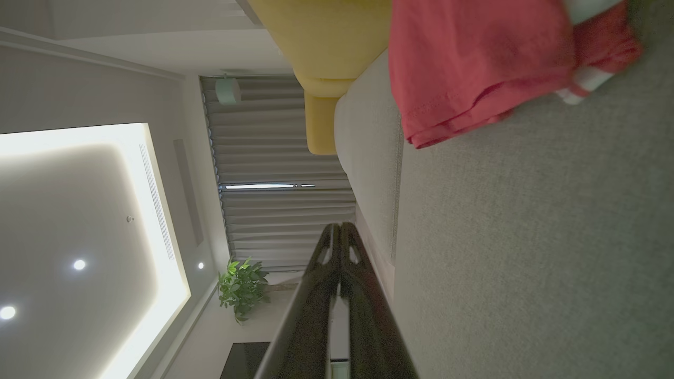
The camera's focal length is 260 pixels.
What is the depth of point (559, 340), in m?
0.127
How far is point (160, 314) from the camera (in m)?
2.794
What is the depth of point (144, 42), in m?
1.693
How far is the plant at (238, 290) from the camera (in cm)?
327.8
